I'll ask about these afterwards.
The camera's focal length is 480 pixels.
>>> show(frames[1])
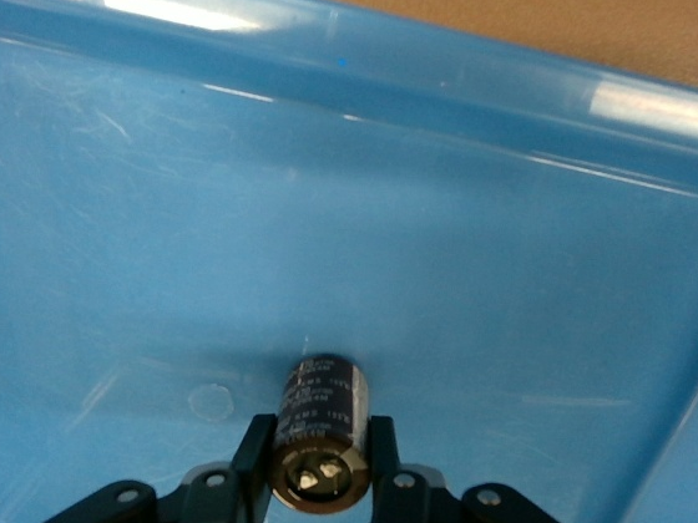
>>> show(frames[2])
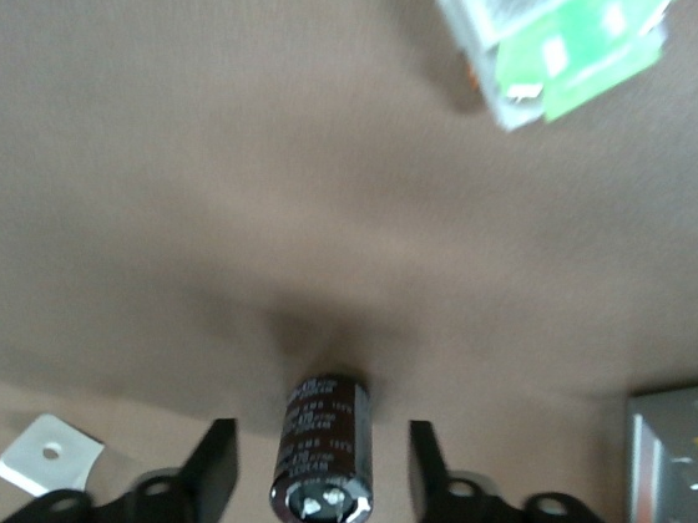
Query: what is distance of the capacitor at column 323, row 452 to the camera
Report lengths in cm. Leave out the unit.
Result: 13.5
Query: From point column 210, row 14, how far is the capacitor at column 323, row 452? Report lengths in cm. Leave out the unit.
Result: 12.0
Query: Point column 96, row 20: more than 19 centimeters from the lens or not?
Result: no
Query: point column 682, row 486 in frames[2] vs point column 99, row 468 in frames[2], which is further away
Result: point column 99, row 468 in frames[2]
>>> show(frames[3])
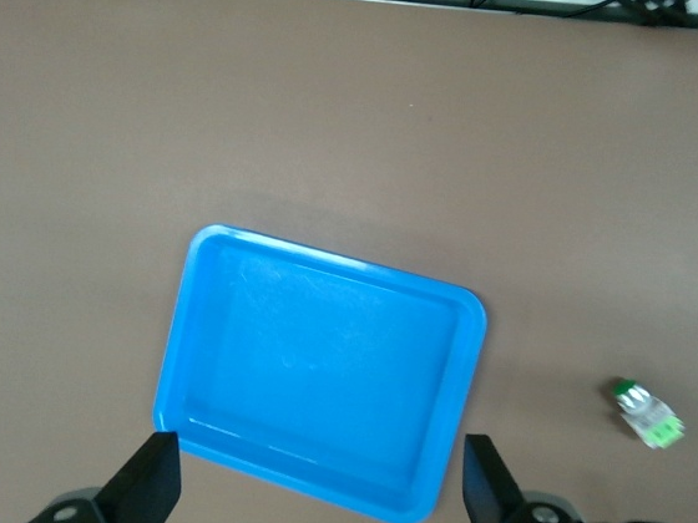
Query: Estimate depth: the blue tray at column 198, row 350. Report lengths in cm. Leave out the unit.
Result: 56.6
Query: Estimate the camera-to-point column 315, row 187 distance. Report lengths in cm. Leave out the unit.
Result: 54.0
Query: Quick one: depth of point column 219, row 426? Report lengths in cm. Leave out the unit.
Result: 56.3
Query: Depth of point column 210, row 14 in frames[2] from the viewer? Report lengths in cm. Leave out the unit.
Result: 12.1
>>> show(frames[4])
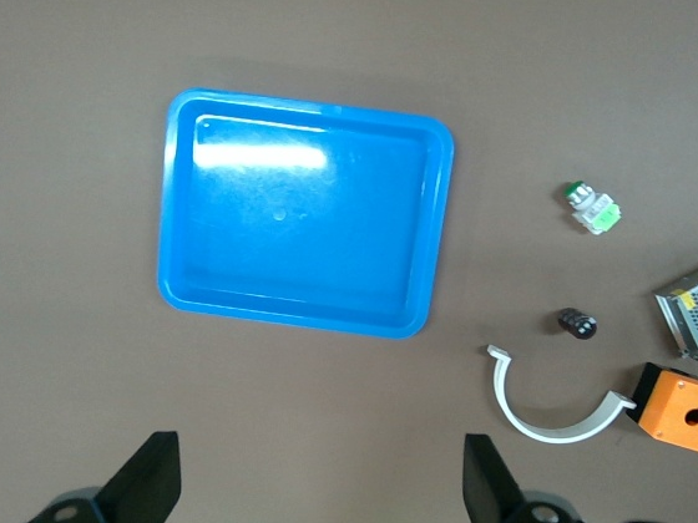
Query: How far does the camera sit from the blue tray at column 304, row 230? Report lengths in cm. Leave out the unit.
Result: 60.1
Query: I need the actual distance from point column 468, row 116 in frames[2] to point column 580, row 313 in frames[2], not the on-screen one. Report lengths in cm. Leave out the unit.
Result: 7.4
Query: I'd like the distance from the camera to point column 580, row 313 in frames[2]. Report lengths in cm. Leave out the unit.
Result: 15.3
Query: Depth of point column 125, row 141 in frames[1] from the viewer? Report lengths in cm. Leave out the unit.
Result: 14.2
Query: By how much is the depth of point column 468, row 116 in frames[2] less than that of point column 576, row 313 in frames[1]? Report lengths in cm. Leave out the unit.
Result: 3.2
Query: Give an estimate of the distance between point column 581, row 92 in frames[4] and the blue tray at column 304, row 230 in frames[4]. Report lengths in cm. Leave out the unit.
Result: 36.6
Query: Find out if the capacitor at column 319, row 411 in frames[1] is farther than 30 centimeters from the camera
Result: no
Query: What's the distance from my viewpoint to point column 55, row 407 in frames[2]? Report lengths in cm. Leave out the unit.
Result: 17.4
